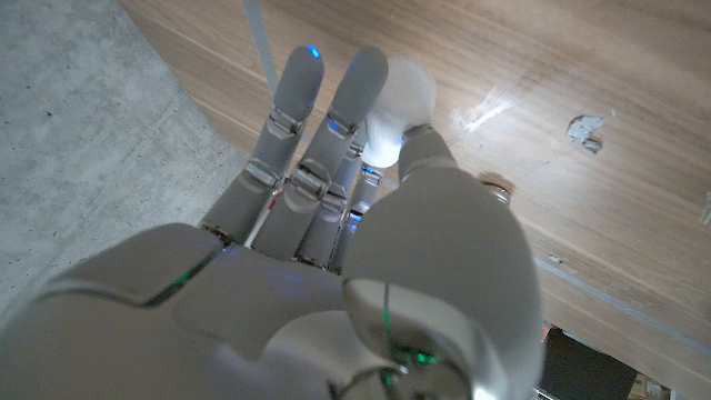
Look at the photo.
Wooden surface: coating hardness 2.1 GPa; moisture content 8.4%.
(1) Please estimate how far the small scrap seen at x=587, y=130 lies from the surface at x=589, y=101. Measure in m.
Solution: about 0.023 m
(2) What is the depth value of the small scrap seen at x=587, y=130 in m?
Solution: about 0.163 m
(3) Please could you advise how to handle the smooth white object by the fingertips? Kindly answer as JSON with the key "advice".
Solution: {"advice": "Hold it gently between the thumb and fingers, and avoid squeezing hard in case it is fragile or slippery."}
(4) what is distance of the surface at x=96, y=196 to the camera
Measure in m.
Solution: about 0.396 m
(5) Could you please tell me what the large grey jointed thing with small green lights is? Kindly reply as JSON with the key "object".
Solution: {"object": "robotic hand"}
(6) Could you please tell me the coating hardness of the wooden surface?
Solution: The coating hardness of the wooden surface is 2.1 GPa.
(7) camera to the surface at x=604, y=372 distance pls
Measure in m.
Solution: about 0.682 m
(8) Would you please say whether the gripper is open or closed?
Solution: Partly closed, around something white.
